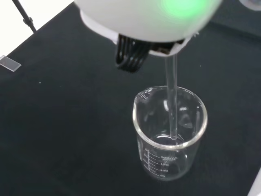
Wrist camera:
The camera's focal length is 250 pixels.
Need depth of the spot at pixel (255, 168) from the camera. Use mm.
290mm
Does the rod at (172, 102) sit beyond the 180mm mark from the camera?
yep
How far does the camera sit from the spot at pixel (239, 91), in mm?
354mm
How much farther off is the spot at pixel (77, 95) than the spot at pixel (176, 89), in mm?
133mm
